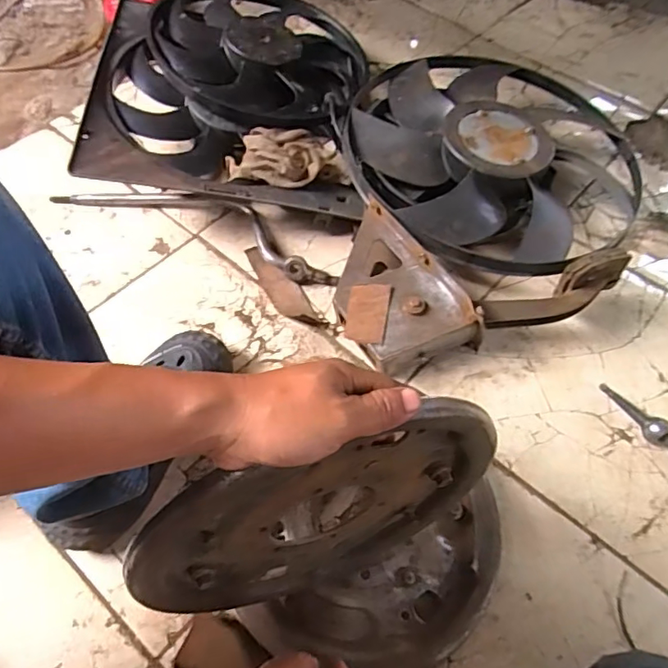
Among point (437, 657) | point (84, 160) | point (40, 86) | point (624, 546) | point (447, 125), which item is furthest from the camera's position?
point (40, 86)

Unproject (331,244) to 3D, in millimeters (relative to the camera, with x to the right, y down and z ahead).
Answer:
(-4, -137, 813)

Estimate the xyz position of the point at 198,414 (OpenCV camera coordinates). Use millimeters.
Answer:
(-70, 41, 275)

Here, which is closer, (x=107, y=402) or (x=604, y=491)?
(x=107, y=402)

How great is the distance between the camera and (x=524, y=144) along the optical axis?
77.5 centimetres

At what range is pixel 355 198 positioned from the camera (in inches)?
31.75

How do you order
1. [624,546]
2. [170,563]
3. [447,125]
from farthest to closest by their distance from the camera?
[447,125] → [624,546] → [170,563]

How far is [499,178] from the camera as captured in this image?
75.9cm

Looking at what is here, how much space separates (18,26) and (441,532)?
125.2 cm

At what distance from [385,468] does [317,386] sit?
0.143 metres

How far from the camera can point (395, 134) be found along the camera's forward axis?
2.568 ft

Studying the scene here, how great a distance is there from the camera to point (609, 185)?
2.807 feet

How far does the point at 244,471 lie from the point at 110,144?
61.0 centimetres

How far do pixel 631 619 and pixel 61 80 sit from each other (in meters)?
1.197

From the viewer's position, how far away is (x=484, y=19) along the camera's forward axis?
1.084m

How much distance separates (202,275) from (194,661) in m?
0.487

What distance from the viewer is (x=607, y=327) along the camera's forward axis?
730mm

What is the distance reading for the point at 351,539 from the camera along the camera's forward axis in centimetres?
51.0

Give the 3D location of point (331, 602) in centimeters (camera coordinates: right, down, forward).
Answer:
(-0.2, 27.5, 54.6)

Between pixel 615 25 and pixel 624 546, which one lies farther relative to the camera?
pixel 615 25

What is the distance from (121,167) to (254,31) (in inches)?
13.87

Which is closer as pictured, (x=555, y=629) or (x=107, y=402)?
(x=107, y=402)

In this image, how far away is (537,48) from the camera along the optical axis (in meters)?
1.035
